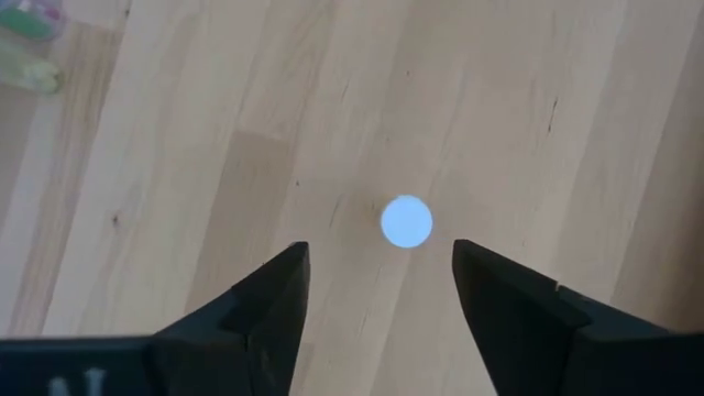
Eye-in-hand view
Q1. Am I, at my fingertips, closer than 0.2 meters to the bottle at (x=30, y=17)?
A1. no

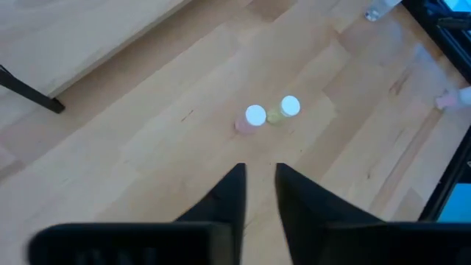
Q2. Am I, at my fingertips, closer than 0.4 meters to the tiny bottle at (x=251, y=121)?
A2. yes

